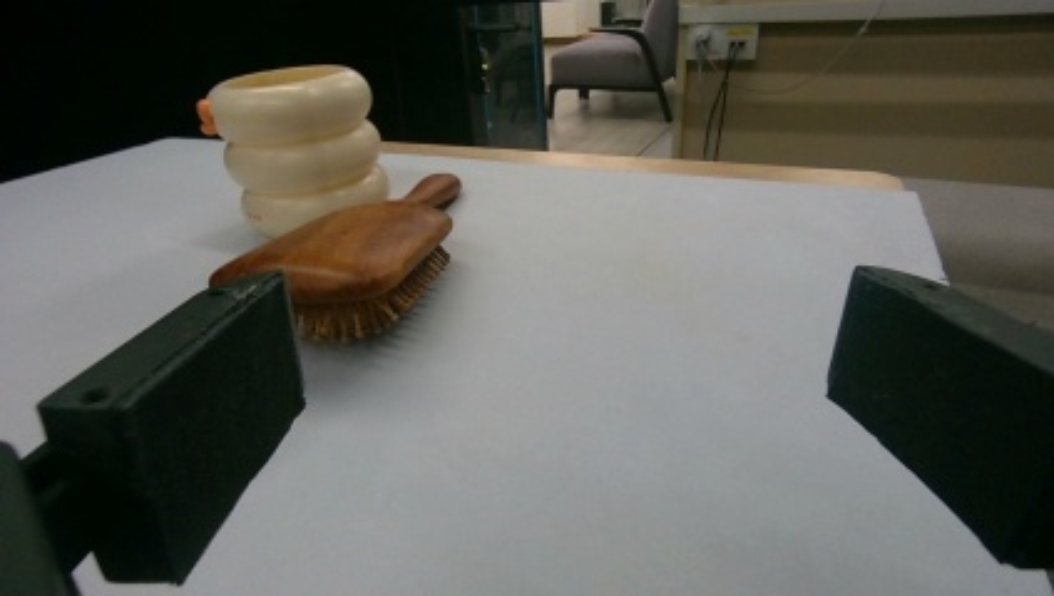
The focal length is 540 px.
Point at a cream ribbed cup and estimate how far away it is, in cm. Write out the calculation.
Location: (299, 145)
Edge pixels: (226, 167), (367, 118)
Size in pixels = √((367 − 226)² + (167 − 118)²) = 149 px
True size ≈ 9.7 cm
Depth = focal length × true size ÷ size in pixels = 540 × 9.7 ÷ 149 = 35.2 cm
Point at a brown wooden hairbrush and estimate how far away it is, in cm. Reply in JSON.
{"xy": [349, 257], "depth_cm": 22.5}
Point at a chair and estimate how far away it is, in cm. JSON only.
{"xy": [622, 58], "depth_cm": 338.4}
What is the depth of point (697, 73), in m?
1.454
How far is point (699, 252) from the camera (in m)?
0.307
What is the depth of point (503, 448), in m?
0.193
